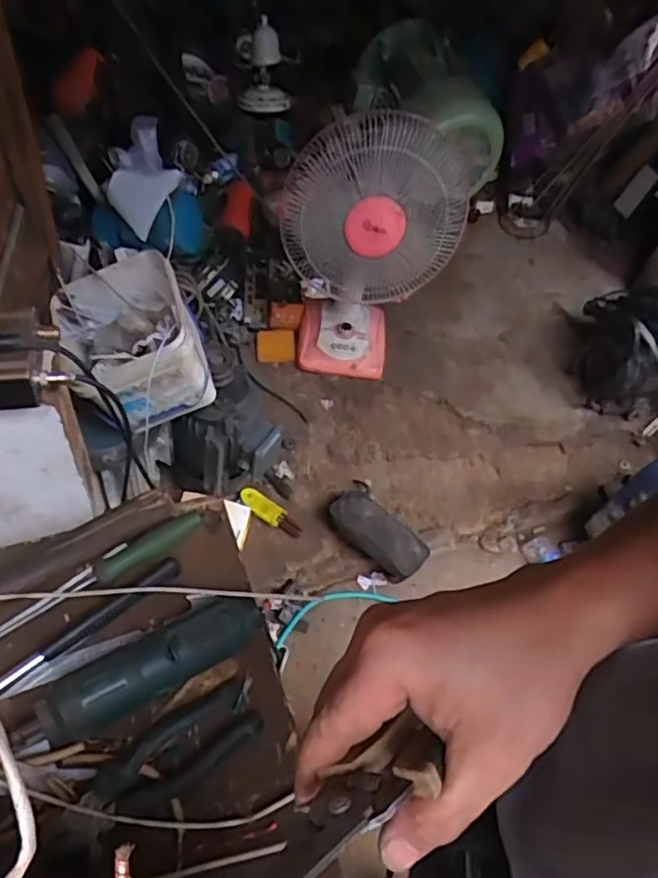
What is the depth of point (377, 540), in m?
1.452
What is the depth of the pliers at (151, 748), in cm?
49.3
